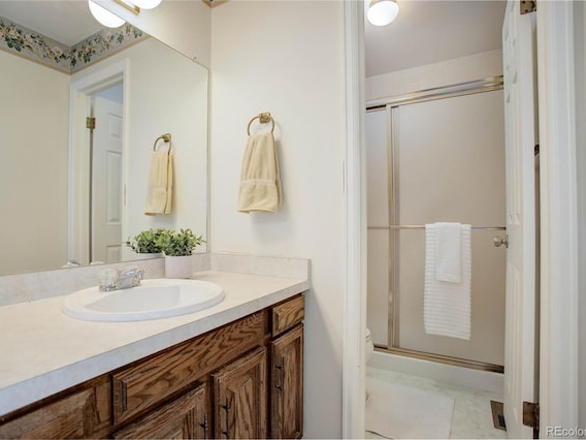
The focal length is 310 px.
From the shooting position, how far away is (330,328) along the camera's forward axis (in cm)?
135

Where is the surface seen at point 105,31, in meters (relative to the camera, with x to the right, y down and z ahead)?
(-0.74, -0.74, 1.18)

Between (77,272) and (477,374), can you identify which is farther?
(477,374)

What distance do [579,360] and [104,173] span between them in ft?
5.78

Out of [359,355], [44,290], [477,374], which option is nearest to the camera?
[44,290]

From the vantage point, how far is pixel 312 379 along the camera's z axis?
1377 mm

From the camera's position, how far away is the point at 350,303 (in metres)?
1.30

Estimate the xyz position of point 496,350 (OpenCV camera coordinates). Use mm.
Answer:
(1371, 880, 2113)

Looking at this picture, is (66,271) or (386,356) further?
(386,356)

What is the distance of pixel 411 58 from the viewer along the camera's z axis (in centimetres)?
227

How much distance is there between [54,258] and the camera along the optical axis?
103 cm

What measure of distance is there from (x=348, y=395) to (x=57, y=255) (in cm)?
124

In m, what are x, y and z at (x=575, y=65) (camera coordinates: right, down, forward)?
(0.87, -0.48, 0.98)

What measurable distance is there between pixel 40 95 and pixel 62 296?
2.24ft

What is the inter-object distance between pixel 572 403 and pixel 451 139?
175cm

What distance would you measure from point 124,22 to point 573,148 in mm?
1692

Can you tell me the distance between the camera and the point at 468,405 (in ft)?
6.12

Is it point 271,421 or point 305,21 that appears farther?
point 305,21

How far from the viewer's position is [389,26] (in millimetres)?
1911

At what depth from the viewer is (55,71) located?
40.9 inches

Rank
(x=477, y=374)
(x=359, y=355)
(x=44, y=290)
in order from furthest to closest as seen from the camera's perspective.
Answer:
(x=477, y=374) → (x=359, y=355) → (x=44, y=290)

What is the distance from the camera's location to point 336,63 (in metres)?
1.35

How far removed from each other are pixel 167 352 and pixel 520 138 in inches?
59.2
